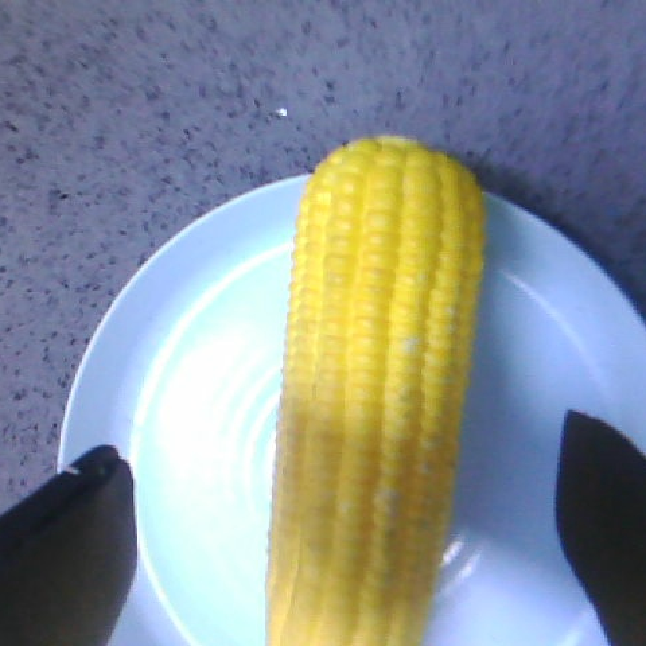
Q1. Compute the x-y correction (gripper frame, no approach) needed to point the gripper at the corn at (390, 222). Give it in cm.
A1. right by 0.9 cm; up by 3.6 cm

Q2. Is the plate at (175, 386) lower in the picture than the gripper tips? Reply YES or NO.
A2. NO

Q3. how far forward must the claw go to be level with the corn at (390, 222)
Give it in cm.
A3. 4.9 cm

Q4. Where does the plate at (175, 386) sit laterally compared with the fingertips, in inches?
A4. left by 2.2 in

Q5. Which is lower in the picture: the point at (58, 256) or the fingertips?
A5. the fingertips

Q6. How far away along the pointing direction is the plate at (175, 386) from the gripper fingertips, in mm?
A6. 96 mm

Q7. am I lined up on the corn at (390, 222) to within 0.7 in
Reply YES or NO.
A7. NO

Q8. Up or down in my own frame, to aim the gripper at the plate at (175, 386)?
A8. down

